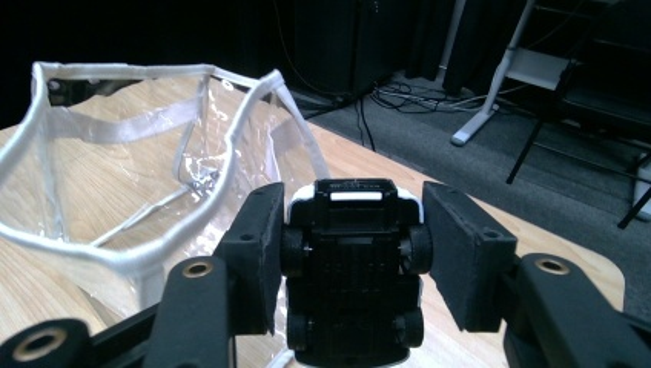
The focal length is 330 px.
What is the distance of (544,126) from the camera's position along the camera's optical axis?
1.819 metres

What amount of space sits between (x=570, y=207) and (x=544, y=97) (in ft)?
2.391

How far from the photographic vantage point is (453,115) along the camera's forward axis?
1.843 meters

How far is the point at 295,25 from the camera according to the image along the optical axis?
5.088 feet

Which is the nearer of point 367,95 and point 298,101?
point 298,101

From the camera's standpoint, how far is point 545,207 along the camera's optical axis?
4.417 ft

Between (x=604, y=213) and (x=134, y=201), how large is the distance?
5.405 feet

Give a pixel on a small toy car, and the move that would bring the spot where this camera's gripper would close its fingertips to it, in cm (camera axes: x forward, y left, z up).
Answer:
(349, 236), offset (-2.1, 0.2, -0.8)

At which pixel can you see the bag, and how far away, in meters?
[115, 167], 0.450 meters

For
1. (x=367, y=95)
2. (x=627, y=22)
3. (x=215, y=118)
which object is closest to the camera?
(x=215, y=118)

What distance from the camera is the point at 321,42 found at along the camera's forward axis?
62.42 inches

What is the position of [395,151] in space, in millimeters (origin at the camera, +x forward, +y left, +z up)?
(1587, -334, 156)

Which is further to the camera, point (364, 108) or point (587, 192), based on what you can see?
point (364, 108)

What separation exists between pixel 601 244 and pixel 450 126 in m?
0.835

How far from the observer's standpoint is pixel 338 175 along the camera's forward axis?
463mm

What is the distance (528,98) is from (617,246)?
0.938 meters

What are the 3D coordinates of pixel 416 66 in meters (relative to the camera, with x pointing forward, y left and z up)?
(2.107, -0.582, 0.742)

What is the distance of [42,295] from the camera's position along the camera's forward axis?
0.321 m

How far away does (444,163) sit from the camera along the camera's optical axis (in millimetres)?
1528
